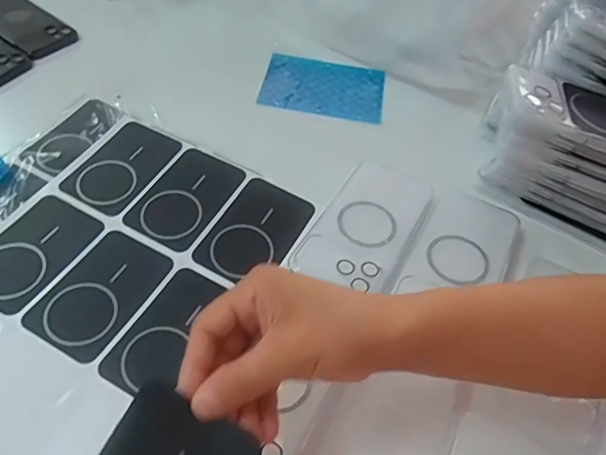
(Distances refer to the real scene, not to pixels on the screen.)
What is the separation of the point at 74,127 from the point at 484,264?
0.420 meters

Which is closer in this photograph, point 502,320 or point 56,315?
point 502,320

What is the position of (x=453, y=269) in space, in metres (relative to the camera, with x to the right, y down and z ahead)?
(0.128, 0.036, 0.445)

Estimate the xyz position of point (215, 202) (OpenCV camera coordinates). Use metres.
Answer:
(-0.082, -0.023, 0.476)

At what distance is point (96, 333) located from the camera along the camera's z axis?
1.276 ft

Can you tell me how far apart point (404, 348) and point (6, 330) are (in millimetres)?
294

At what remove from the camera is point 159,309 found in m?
0.411

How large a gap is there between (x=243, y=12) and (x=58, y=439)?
0.542 meters

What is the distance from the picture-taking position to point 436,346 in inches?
12.20

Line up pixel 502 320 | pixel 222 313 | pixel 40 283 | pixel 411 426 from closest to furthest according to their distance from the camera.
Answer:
pixel 222 313
pixel 502 320
pixel 411 426
pixel 40 283

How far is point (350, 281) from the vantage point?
1.386 ft

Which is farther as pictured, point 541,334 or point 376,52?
point 376,52

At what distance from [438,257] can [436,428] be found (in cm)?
14.4

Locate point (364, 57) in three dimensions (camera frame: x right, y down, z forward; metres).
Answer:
(0.076, -0.210, 0.636)

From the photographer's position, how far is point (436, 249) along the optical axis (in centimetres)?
45.9

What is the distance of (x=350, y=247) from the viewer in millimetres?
444

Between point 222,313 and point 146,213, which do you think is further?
point 146,213

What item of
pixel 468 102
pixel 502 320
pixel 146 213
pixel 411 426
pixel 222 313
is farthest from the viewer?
pixel 468 102

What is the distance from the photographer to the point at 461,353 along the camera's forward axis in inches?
12.62

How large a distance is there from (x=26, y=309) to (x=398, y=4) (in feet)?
1.553

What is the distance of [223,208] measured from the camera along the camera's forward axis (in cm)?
47.4

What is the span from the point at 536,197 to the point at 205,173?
322 millimetres

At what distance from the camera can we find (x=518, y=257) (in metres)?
0.470
